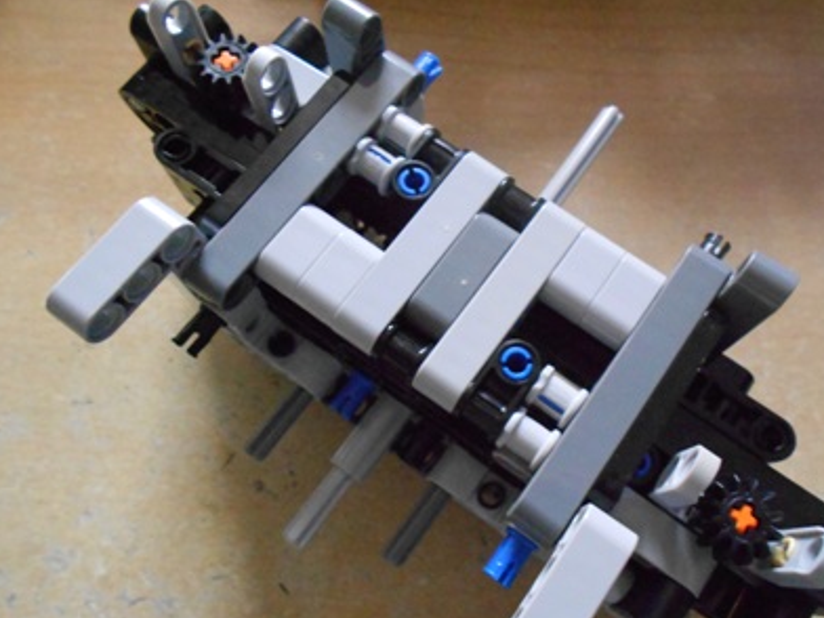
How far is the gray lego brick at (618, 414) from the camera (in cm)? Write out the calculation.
Edges: (717, 258), (527, 536)
Actual size ~ 5.5 cm
Apparent size = sqrt((717 - 527)**2 + (536 - 258)**2) = 337 px
Focal length ~ 710 px
Depth = focal length * actual size / apparent size = 710 * 5.5 / 337 = 11.6 cm
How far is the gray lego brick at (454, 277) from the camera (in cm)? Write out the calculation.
Edges: (499, 220), (416, 331)
Actual size ~ 2.3 cm
Apparent size = sqrt((499 - 416)**2 + (331 - 220)**2) = 139 px
Depth = focal length * actual size / apparent size = 710 * 2.3 / 139 = 11.7 cm
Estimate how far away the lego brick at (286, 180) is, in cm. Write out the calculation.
Edges: (404, 62), (197, 293)
Actual size ~ 5.5 cm
Apparent size = sqrt((404 - 197)**2 + (293 - 62)**2) = 310 px
Depth = focal length * actual size / apparent size = 710 * 5.5 / 310 = 12.6 cm
